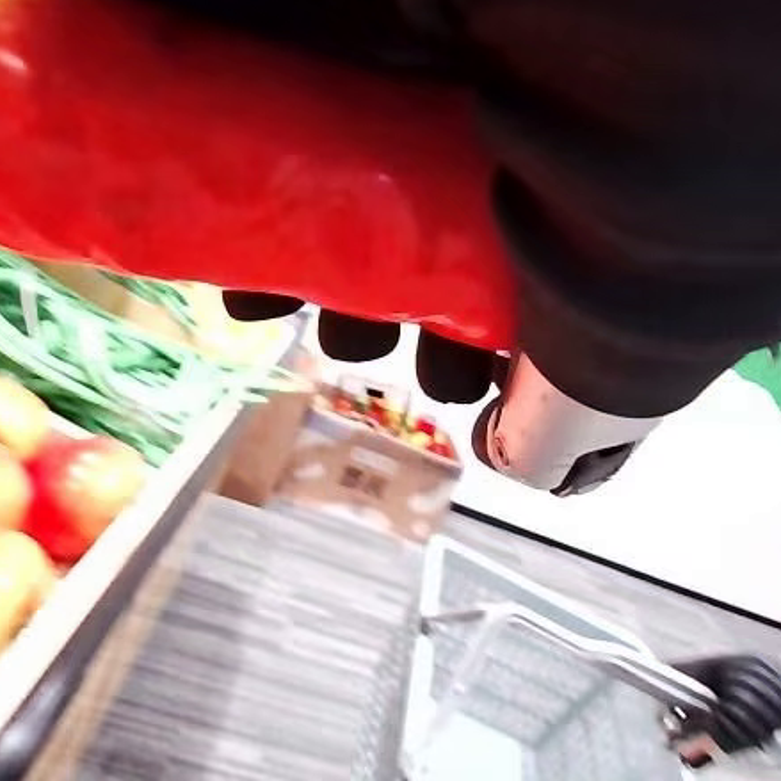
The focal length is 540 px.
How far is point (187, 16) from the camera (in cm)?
7.7
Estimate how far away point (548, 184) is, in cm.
6.3
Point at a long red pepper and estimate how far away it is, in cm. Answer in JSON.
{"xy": [34, 112], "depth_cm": 7.3}
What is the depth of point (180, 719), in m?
0.99
